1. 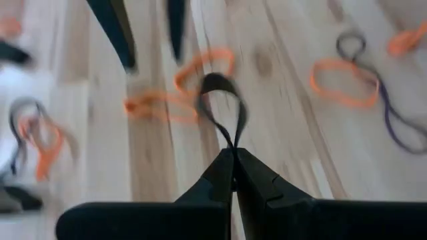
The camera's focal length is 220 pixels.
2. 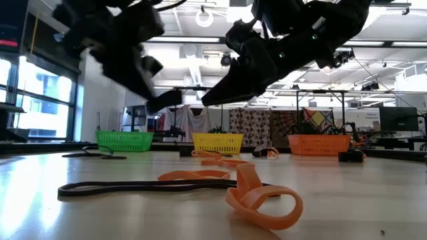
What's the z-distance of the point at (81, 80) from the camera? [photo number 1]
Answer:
246 millimeters
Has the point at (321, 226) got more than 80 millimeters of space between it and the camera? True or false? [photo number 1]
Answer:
false
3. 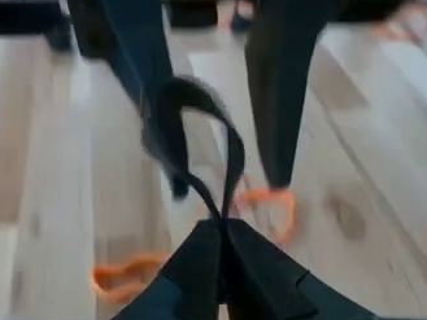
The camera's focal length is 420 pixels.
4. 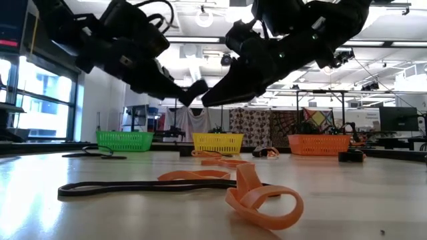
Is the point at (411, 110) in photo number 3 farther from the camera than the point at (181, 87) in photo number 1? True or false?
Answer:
true
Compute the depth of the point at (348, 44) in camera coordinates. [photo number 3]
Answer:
413 millimeters
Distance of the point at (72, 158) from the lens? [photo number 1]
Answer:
213 millimeters
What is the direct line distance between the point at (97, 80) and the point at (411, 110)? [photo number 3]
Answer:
254 millimeters
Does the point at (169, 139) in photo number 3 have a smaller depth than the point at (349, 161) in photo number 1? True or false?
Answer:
true
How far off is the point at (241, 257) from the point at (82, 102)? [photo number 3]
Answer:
275 millimeters
